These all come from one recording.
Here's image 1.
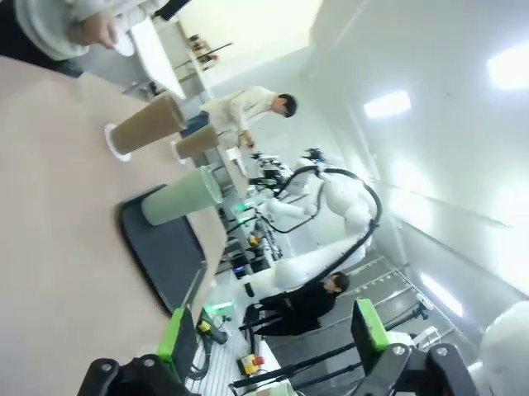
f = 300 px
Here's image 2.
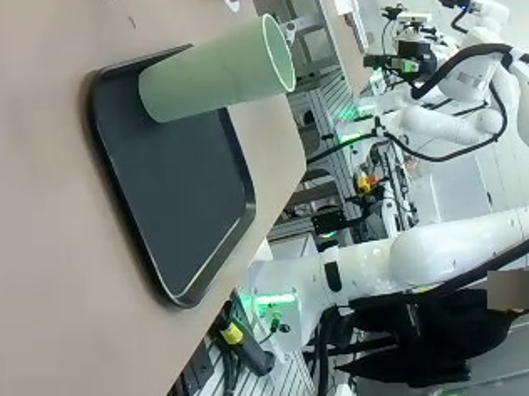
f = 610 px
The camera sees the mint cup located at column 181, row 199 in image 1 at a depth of 59.4 cm.
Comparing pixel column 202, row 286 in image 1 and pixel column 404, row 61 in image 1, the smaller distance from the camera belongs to pixel column 202, row 286 in image 1.
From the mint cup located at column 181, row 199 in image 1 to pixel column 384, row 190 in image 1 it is 397.7 cm.
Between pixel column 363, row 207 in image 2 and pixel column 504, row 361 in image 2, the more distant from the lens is pixel column 504, row 361 in image 2.
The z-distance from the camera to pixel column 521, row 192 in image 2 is 575.5 cm.
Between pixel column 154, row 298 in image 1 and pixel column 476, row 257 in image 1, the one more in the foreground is pixel column 154, row 298 in image 1.
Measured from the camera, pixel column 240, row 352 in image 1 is 117.5 cm away.
